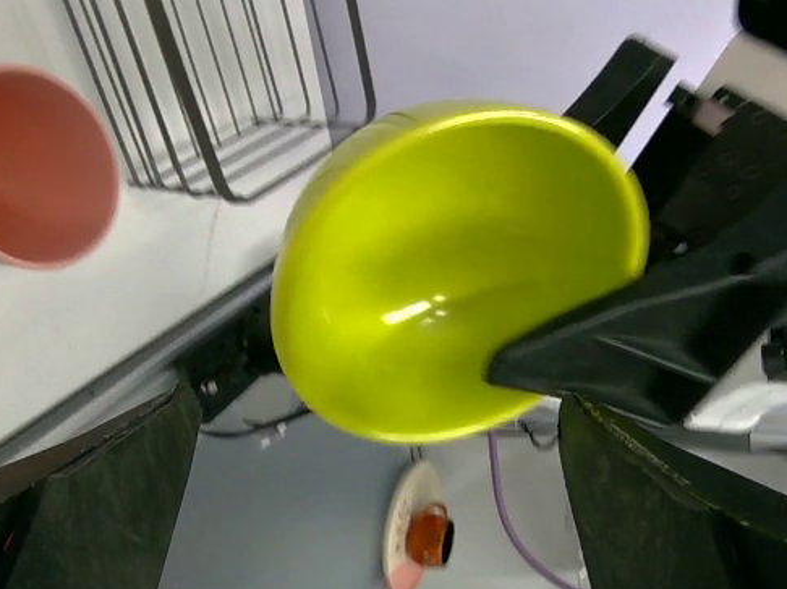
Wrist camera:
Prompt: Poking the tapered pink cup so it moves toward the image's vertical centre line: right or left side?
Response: left

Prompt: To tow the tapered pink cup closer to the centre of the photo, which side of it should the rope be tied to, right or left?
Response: right

